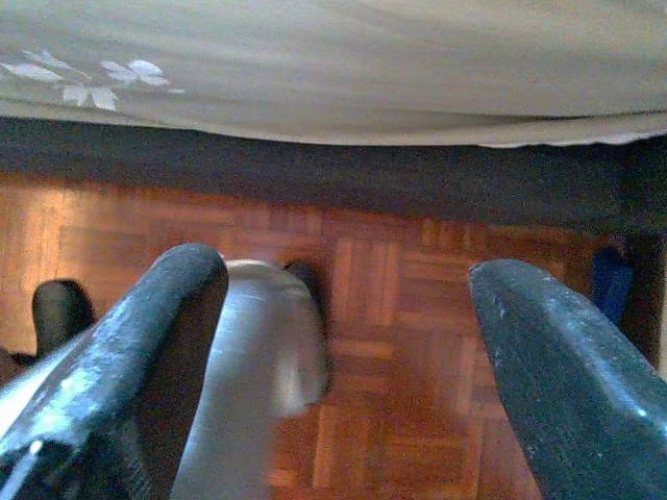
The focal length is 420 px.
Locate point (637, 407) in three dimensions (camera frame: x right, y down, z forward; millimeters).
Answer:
(39, 21, 54)

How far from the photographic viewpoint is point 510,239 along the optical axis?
652 mm

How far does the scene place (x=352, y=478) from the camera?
0.658 meters

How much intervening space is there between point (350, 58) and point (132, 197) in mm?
489

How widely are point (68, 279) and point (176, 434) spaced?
2.194ft

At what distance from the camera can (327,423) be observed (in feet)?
2.141

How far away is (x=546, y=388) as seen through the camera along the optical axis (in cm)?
6.8

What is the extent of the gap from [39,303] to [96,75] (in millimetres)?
451

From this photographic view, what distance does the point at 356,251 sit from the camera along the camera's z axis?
2.121 feet

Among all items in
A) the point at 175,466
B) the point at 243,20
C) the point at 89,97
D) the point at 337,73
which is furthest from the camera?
the point at 89,97

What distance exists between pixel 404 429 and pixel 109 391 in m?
0.678

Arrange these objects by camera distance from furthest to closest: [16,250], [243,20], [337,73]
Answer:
[16,250] > [337,73] > [243,20]

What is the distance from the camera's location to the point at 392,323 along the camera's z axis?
653 millimetres

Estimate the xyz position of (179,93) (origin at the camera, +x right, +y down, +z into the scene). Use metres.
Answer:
(-0.119, -0.119, 0.322)

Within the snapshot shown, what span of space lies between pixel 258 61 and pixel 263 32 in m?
0.031

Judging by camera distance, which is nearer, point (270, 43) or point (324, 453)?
point (270, 43)

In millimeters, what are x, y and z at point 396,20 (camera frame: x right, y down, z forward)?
(34, -120, 220)

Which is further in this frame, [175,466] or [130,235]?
[130,235]

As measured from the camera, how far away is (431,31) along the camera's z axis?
0.226 meters

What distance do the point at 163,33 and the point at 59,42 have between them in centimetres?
7.5

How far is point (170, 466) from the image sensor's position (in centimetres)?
7.0

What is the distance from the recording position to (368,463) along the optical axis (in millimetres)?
658

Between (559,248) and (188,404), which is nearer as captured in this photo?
(188,404)
